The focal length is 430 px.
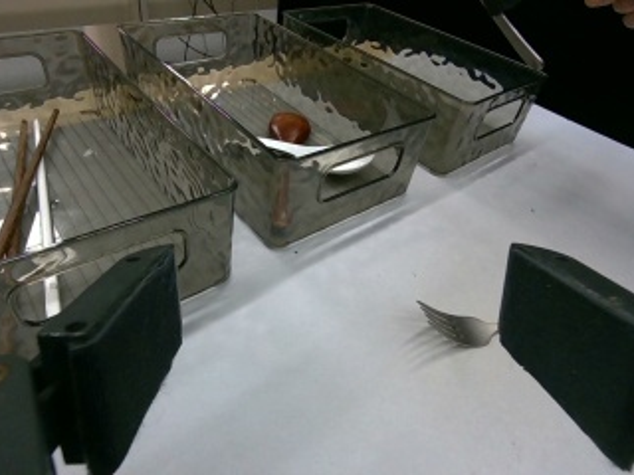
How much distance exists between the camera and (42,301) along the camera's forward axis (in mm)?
241

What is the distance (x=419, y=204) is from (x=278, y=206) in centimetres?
14.9

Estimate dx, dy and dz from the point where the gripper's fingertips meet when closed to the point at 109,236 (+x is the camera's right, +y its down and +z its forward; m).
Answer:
(-0.102, -0.008, 0.082)

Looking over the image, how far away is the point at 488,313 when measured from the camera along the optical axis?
0.972ft

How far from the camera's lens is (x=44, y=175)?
320mm

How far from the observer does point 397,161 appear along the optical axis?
34.7 centimetres

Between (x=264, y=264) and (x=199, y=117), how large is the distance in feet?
0.404

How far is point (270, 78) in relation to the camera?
0.490m

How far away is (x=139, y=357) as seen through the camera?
0.075 m

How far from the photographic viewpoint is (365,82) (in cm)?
38.1

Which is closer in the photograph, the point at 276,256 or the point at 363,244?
the point at 276,256

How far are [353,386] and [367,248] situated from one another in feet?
0.382

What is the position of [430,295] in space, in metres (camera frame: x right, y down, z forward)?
(0.079, 0.041, 0.301)

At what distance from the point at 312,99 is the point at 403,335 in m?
0.276

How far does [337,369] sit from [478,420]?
0.081 meters

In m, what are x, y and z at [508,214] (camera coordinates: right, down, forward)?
(0.171, -0.020, 0.388)

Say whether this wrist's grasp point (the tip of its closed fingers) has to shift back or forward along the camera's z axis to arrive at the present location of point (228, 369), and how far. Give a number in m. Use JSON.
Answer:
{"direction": "forward", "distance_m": 0.123}

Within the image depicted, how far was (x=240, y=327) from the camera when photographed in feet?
0.845

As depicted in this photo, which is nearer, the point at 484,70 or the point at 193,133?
the point at 193,133

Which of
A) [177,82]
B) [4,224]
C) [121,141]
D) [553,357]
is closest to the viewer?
[553,357]

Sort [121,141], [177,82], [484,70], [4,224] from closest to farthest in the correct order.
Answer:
[4,224]
[177,82]
[121,141]
[484,70]

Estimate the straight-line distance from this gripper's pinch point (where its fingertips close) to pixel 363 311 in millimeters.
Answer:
174

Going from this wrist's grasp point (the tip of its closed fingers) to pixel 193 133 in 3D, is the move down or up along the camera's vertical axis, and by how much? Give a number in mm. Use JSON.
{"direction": "up", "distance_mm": 90}

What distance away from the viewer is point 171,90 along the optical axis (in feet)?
1.124

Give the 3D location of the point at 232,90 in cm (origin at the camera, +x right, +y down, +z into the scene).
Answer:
(-9.6, -16.8, 48.8)

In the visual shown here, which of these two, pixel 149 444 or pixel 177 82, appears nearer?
pixel 149 444

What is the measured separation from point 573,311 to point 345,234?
0.850 ft
